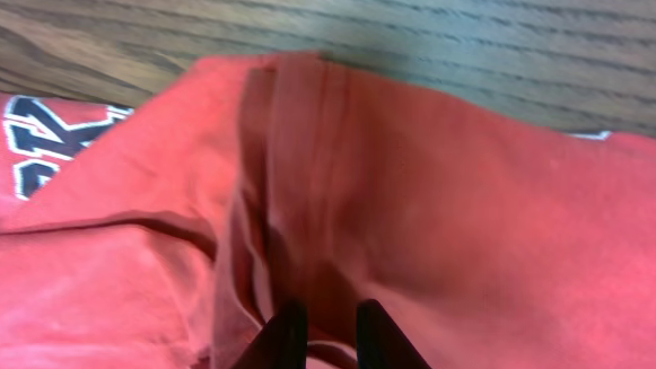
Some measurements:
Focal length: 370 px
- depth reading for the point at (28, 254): 0.13 m
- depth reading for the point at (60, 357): 0.14 m
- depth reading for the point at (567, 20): 0.12 m
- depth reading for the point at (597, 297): 0.13 m
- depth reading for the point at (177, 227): 0.14 m
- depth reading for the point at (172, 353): 0.14 m
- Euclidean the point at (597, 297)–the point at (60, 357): 0.20 m
